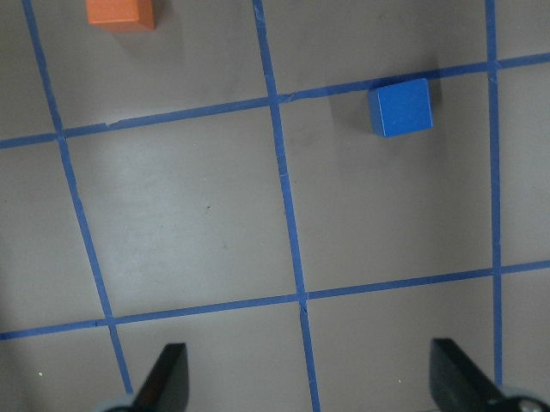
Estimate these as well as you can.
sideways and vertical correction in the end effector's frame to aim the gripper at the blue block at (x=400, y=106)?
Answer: Move the gripper 10.8 centimeters to the right and 12.9 centimeters up.
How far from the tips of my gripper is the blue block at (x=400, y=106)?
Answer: It's 30.0 centimeters.
